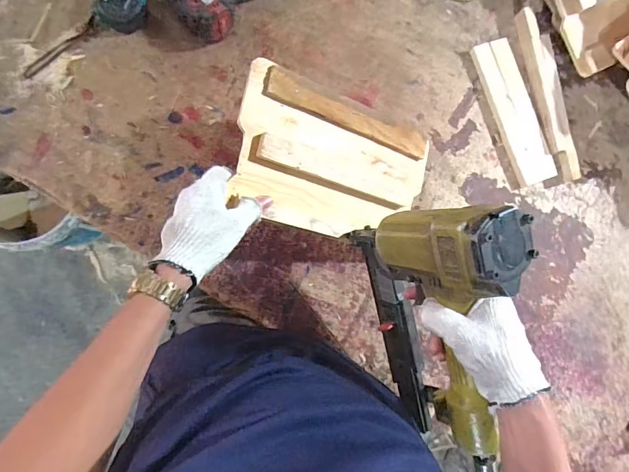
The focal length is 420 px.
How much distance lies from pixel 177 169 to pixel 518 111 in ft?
1.688

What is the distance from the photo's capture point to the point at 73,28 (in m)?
0.570

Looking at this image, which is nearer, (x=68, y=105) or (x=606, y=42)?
(x=68, y=105)

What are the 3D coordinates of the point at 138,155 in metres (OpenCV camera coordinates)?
(-0.241, -0.111, 0.578)

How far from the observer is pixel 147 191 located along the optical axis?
578mm

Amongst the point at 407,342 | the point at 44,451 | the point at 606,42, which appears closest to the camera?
the point at 44,451

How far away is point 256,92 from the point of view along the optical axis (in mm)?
489

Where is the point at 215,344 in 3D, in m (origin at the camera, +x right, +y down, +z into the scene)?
(-0.110, 0.121, 0.466)

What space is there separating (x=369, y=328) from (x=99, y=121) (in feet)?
1.541

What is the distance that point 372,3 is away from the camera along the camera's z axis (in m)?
0.636

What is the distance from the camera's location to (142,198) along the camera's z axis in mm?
576

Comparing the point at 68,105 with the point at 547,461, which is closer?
the point at 547,461

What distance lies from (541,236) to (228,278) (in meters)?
0.472

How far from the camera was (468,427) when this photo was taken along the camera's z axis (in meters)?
0.433

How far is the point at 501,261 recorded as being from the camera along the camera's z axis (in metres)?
0.343

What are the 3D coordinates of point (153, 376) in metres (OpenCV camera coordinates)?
(-0.174, 0.153, 0.457)

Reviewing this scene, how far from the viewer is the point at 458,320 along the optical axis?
39.1 centimetres

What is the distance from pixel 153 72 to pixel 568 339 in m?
0.718

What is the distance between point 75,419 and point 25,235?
35.56 inches

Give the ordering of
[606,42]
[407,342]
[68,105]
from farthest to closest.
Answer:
1. [606,42]
2. [68,105]
3. [407,342]

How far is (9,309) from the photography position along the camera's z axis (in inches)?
46.04

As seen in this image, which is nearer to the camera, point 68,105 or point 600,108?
point 68,105

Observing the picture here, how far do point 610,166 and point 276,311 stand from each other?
0.570m
